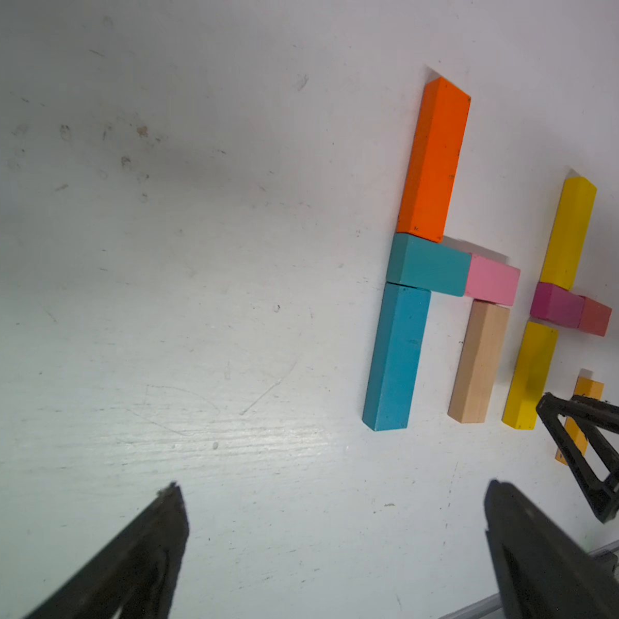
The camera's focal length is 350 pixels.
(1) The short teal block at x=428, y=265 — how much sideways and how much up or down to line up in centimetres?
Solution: 5.5cm right and 0.8cm up
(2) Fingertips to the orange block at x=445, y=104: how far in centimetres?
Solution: 21.2cm
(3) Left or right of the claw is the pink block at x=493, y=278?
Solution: right
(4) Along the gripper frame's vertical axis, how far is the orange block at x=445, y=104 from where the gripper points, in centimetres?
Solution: 9.5cm up
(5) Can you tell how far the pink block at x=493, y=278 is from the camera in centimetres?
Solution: 25.9cm
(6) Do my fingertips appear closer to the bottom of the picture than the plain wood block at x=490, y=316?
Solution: yes
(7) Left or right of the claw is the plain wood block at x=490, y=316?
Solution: right
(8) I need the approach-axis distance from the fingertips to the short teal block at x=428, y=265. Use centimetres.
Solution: 14.8cm
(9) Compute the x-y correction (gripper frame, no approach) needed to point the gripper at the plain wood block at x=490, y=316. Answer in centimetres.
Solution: 11.3cm right and 3.9cm down
